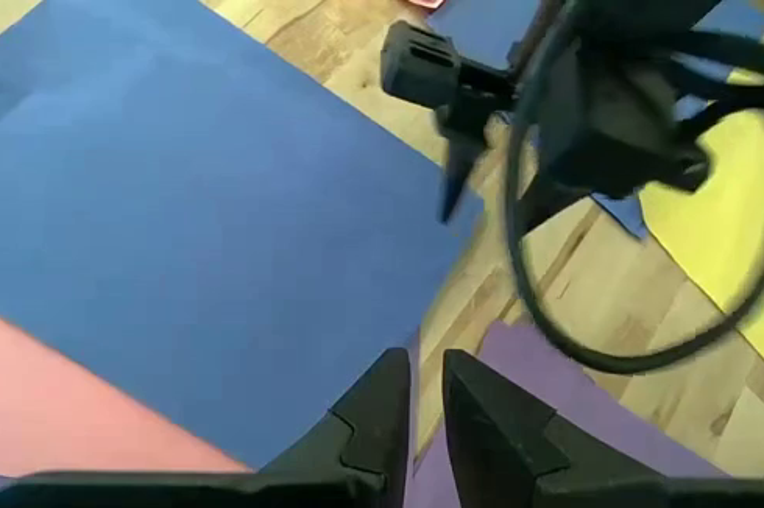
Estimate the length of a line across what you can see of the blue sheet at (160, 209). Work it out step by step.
Real size ≈ 23.2 cm
Endpoints: (70, 356), (261, 47)
Size in pixels = √((261 - 70)² + (356 - 47)²) = 363 px
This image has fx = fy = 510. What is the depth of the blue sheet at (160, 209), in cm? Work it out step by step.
Distance from the camera = focal length × real size / size in pixels = 510 × 23.2 / 363 = 32.6 cm
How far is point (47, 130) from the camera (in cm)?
29.6
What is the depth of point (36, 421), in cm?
26.3
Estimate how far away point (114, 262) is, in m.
0.29
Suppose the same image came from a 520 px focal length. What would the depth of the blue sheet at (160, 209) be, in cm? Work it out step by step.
Distance from the camera = focal length × real size / size in pixels = 520 × 23.2 / 363 = 33.2 cm
